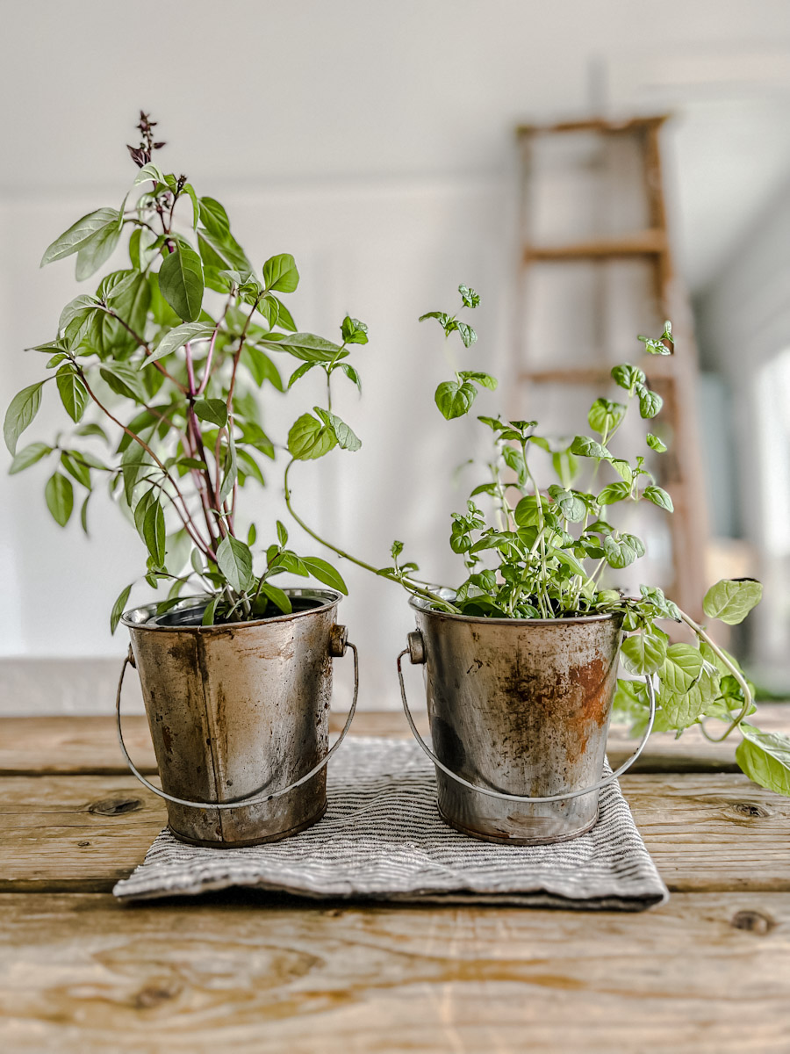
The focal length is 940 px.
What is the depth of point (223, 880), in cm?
47.1
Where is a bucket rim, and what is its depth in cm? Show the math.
Location: (200, 599)
Opposite edges: (122, 622), (341, 599)
Apparent size = √((341 − 122)² + (622 − 599)²) = 220 px
Real size ≈ 13.2 cm
Depth = focal length × real size ÷ apparent size = 940 × 13.2 ÷ 220 = 56.4 cm
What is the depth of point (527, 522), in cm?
53.8
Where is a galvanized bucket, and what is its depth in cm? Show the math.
Location: (238, 716)
Opposite edges: (233, 844), (242, 623)
Apparent size = √((242 − 233)² + (844 − 623)²) = 221 px
Real size ≈ 12.2 cm
Depth = focal length × real size ÷ apparent size = 940 × 12.2 ÷ 221 = 51.9 cm
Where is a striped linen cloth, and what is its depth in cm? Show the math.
Location: (412, 850)
Opposite edges: (152, 847), (649, 855)
Apparent size = √((649 − 152)² + (855 − 847)²) = 497 px
Real size ≈ 26.4 cm
Depth = focal length × real size ÷ apparent size = 940 × 26.4 ÷ 497 = 49.9 cm
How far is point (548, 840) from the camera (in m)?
0.515
